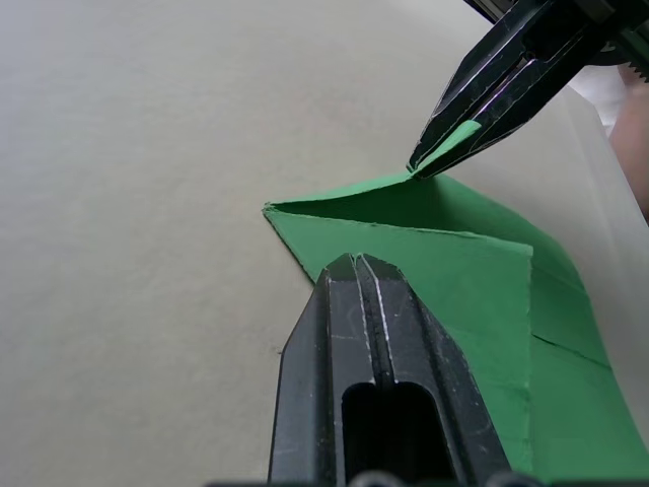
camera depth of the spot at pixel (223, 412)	79 mm
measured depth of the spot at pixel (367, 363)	60 mm
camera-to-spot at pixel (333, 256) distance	104 mm
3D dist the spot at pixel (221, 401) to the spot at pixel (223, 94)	94 mm
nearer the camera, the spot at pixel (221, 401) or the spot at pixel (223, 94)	The spot at pixel (221, 401)
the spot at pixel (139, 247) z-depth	88 mm
